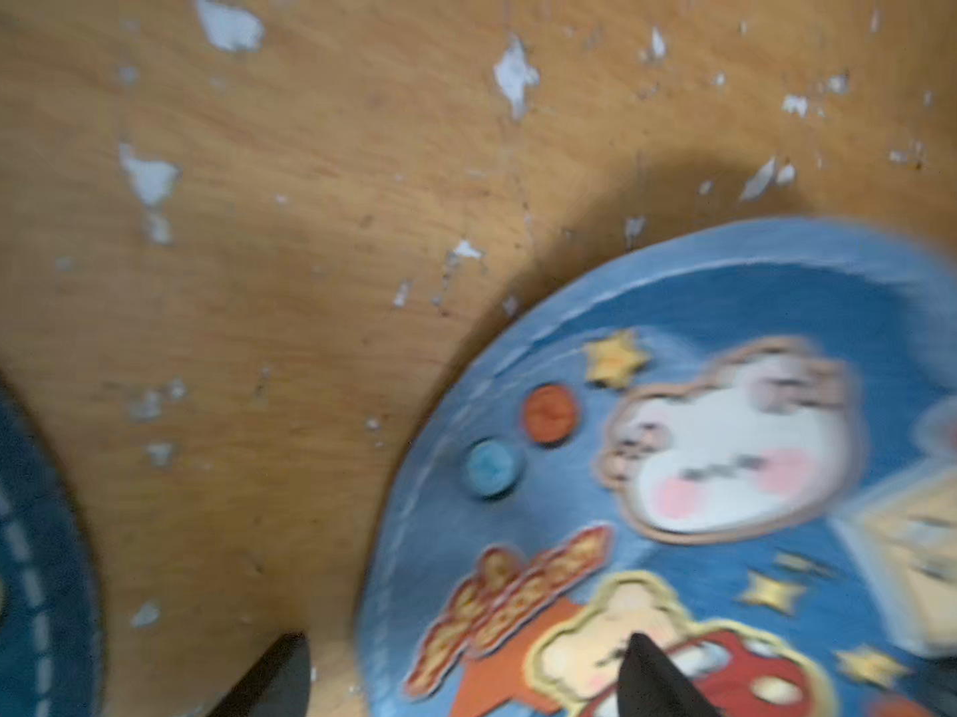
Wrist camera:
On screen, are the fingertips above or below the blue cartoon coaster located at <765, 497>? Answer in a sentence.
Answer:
The fingertips appear below the blue cartoon coaster located at <765, 497> in the photo.
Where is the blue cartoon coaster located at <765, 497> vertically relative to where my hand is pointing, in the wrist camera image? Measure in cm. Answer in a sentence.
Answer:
In the gripper's frame, the blue cartoon coaster located at <765, 497> sits relative to its pointing line, up or down, at 1.8 cm up.
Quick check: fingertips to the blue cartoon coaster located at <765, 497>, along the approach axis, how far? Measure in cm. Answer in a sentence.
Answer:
The along-axis distance from the fingertips to the blue cartoon coaster located at <765, 497> works out to 2.5 cm.
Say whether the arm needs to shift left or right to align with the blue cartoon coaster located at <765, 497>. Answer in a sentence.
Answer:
Relative to the gripper, the blue cartoon coaster located at <765, 497> is on the right.
